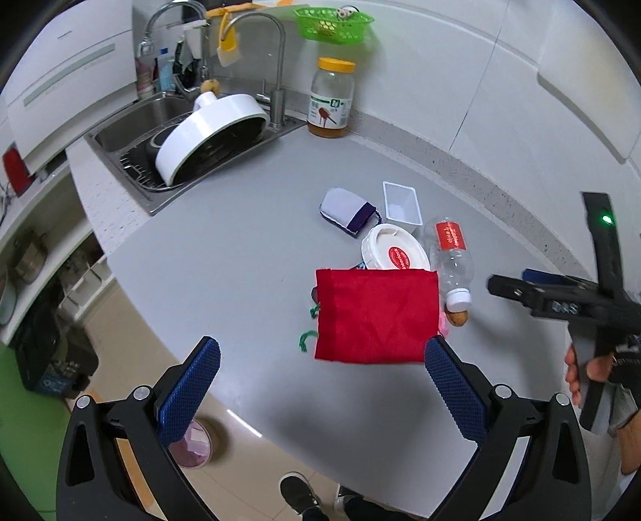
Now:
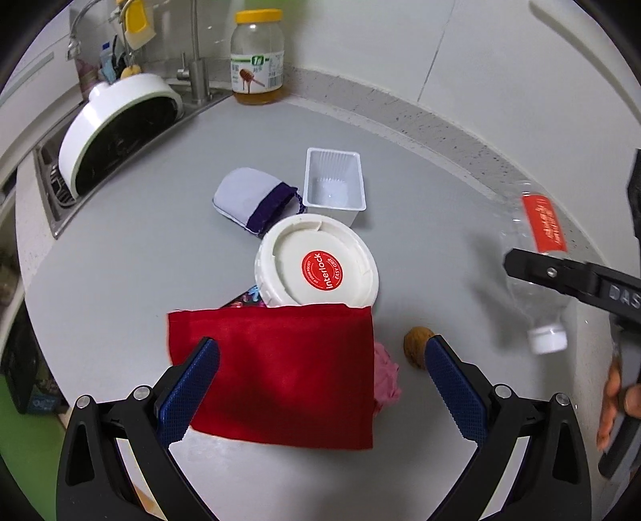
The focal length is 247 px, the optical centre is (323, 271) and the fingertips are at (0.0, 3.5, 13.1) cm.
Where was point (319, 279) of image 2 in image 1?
[398, 263]
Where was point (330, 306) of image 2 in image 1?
[416, 270]
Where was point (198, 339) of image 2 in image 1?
[338, 286]
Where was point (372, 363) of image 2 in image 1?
[438, 309]
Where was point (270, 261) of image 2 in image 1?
[376, 247]
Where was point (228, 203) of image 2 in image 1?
[333, 211]
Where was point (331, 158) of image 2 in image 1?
[397, 189]
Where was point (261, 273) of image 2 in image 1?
[371, 253]
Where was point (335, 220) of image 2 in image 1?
[404, 230]
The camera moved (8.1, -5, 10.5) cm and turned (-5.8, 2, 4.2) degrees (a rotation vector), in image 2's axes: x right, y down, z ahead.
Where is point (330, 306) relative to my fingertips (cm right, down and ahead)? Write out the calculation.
Same point in image 1: (416, 270)
Lens distortion: too large to triangulate
Depth by eye ≈ 13.5 cm
Right of the camera = (x − centre x) × depth ÷ focal length = (330 − 323) × 13.5 ÷ 247 = 0.4 cm
Down from the camera = (y − centre y) × depth ÷ focal length = (306 − 271) × 13.5 ÷ 247 = 1.9 cm
From the fingertips = (right, down, depth) − fingertips = (0.4, 1.9, 13.5) − (0.0, 3.5, 13.1) = (0.4, -1.6, 0.4) cm
Between the fingers? maybe
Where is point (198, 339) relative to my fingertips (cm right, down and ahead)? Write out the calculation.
Same point in image 1: (338, 286)
Lens distortion: too large to triangulate
Depth by eye ≈ 12.9 cm
Right of the camera ≈ -7.4 cm
Down from the camera ≈ 4.0 cm
From the fingertips = (right, down, depth) − fingertips = (-7.4, 4.0, 12.9) − (0.0, 3.5, 13.1) = (-7.4, 0.5, -0.2) cm
Between the fingers? no
